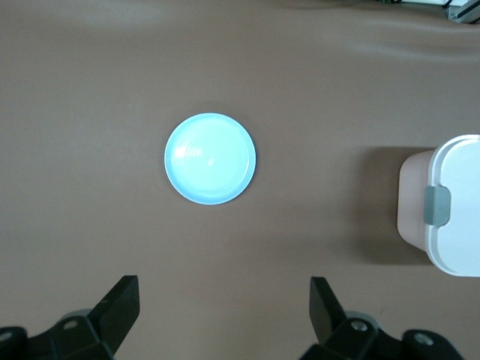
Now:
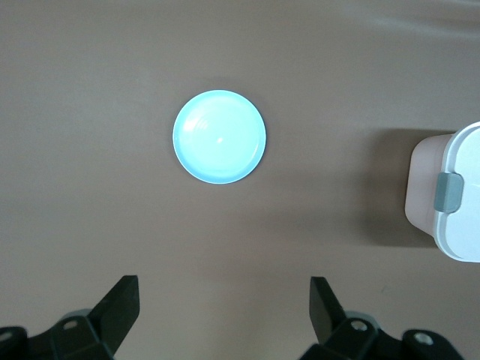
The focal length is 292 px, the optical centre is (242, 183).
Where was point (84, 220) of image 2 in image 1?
[74, 245]
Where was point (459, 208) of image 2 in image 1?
[448, 220]
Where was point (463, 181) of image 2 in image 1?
[450, 194]
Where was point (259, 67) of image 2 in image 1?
[247, 91]
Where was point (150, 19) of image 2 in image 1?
[143, 48]
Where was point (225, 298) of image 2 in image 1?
[219, 323]
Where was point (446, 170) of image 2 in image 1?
[432, 184]
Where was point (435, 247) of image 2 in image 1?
[430, 264]
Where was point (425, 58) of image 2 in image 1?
[405, 80]
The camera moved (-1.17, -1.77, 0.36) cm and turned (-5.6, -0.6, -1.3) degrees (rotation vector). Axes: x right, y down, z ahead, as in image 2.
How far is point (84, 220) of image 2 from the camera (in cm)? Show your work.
Match in image 1: (74, 245)
Lens distortion: small
Corrected for the turn = (74, 245) rotated by (5.6, 0.6, 1.3) degrees = (80, 212)
Shift in y = 212 − 220 = -8 px, too small to triangulate
Depth by eye ≈ 61.0 cm
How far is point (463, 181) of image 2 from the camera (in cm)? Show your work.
Match in image 1: (450, 194)
Lens distortion: small
Corrected for the turn = (450, 194) rotated by (5.6, 0.6, 1.3) degrees = (455, 170)
Shift in y = 170 − 181 = -11 px
Pixels from centre = 170 − 183 = -13 px
Depth = (focal length × move down − pixels from centre × move ahead) ÷ shift = (292 × (-1.77) − (-13) × 0.36) ÷ (-11) = (-516.84 − (-4.68)) ÷ (-11) = -512.16 ÷ (-11) = 46.6 cm
